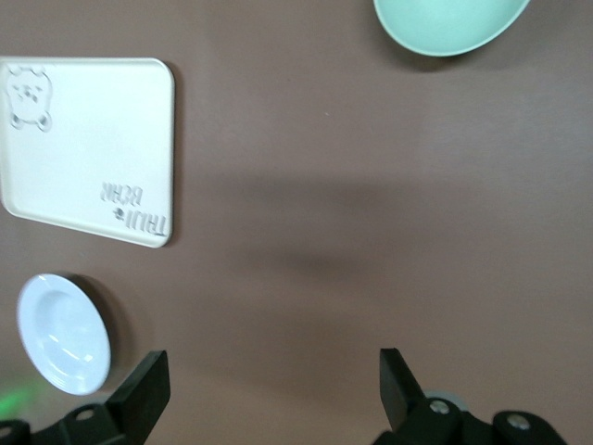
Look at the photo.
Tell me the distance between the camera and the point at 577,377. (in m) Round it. 0.37 meters.
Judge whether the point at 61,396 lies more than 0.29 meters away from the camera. Yes.
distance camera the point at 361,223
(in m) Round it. 0.42 meters.
